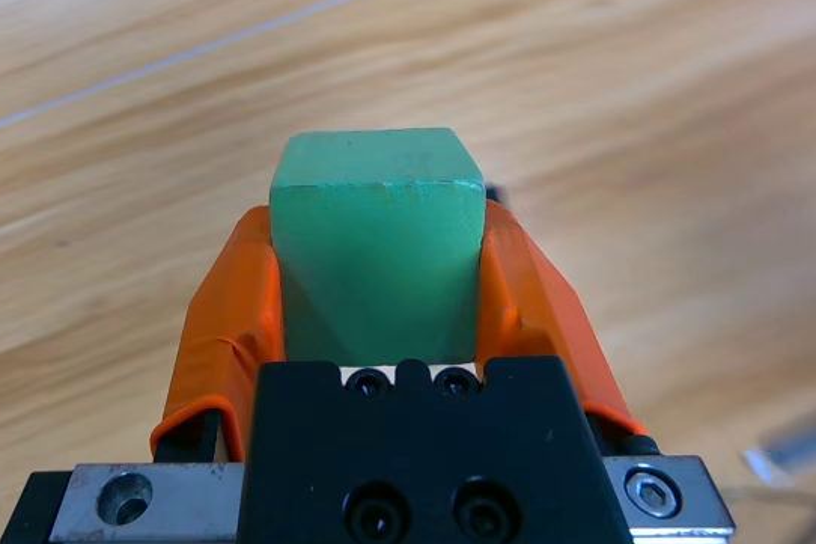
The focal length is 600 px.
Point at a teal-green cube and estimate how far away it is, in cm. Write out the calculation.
Pixel: (375, 208)
Edges: (275, 250), (479, 244)
Size in the image = √((479 - 275)² + (250 - 244)²) = 204 px
Real size ≈ 4.1 cm
Distance = focal length × real size / size in the image = 600 × 4.1 / 204 = 12.1 cm
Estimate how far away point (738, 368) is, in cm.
42.0
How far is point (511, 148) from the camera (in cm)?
40.5
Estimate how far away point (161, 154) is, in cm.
39.3
